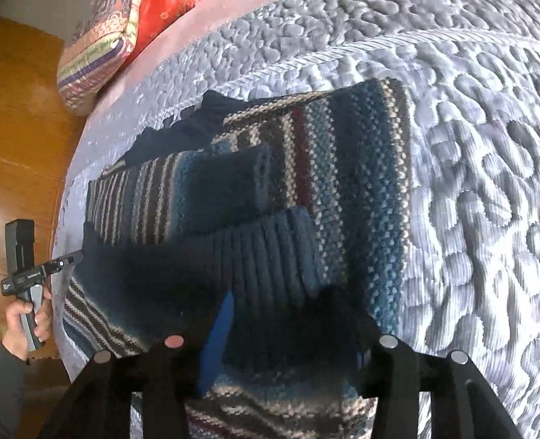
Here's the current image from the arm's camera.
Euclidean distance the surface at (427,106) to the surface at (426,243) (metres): 0.092
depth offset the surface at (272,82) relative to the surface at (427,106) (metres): 0.078
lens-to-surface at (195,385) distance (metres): 0.060
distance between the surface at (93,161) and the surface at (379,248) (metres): 0.650
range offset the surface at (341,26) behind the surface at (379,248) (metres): 0.063
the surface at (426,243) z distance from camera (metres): 0.125
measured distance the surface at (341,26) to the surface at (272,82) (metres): 0.090
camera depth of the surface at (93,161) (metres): 0.501
